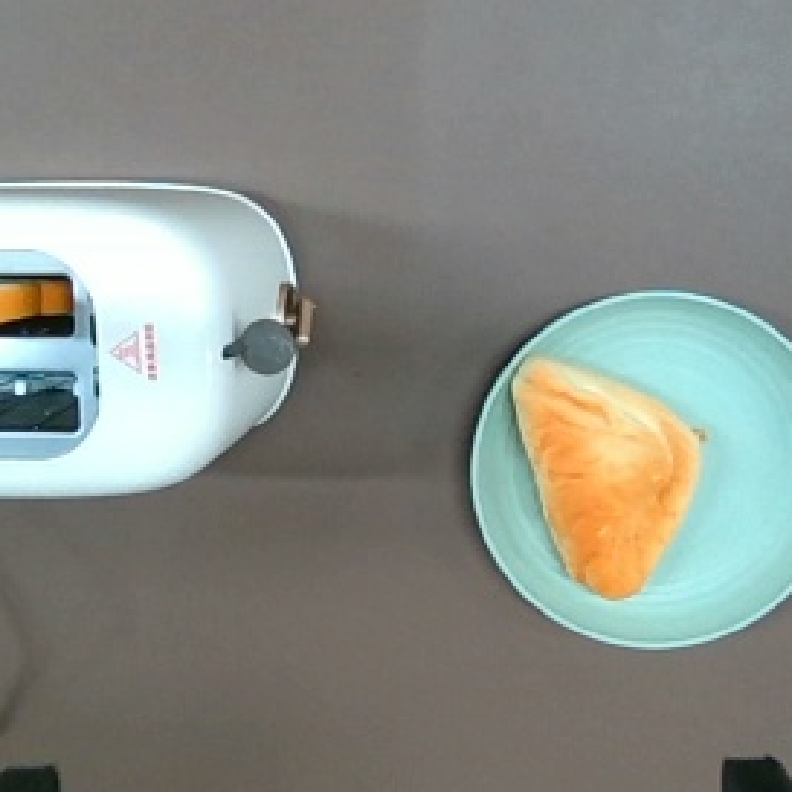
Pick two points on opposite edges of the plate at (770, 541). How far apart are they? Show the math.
True size ≈ 19.9 cm
Edge pixels: (658, 291), (658, 648)
Apparent size = 648 - 291 = 357 px
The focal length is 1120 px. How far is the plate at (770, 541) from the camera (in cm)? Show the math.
Depth = focal length × true size / apparent size = 1120 × 19.9 / 357 = 62.4 cm
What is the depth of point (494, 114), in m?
0.596
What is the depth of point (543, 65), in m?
0.590
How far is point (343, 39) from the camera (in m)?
0.594
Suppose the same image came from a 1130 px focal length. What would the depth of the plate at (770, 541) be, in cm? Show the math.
Depth = focal length × true size / apparent size = 1130 × 19.9 / 357 = 63.0 cm
